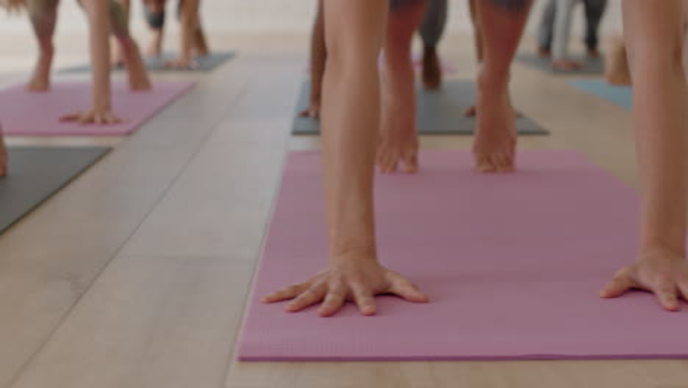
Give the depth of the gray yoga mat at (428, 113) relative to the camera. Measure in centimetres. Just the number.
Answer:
342
